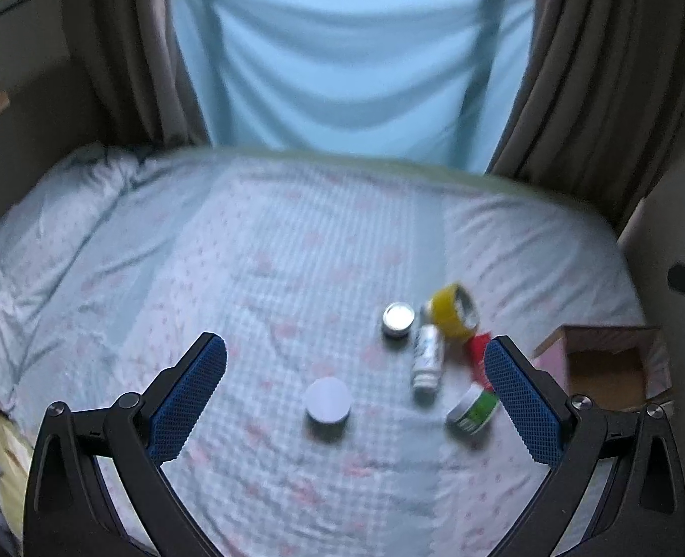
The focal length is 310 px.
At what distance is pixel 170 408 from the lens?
0.07 metres

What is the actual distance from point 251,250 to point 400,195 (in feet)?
1.25

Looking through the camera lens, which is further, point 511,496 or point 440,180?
point 440,180

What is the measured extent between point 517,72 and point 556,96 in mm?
160

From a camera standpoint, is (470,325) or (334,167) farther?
(334,167)

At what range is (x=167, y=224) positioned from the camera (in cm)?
66.5

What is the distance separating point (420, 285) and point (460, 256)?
0.13m

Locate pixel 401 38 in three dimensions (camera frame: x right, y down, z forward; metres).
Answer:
(0.159, -0.668, 0.651)

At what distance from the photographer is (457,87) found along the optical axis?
72.8 cm

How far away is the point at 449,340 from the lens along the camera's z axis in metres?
0.48

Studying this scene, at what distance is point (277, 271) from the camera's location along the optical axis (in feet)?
1.93

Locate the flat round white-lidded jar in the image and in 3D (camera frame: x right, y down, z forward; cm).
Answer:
[328, 402], at (-2.0, 17.5, 40.6)

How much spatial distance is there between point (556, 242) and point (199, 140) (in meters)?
1.14

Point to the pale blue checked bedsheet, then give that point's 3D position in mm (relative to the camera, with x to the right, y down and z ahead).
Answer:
[266,263], at (-151, -29, 600)

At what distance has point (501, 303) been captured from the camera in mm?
551

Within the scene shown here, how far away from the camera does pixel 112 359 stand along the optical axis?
0.44 m

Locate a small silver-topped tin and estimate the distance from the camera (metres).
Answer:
(398, 319), 0.493 metres

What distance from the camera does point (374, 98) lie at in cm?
79.8

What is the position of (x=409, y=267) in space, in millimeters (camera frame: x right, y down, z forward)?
(133, -21, 604)
